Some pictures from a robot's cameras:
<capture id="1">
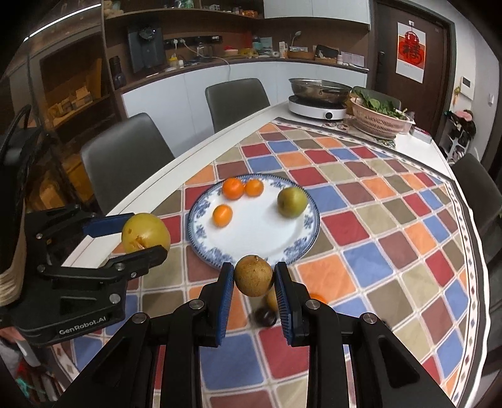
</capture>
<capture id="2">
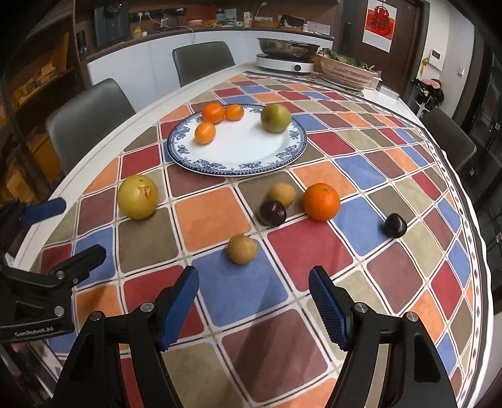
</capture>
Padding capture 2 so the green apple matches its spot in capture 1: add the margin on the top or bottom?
top
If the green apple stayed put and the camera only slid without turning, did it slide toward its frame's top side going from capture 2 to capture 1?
yes
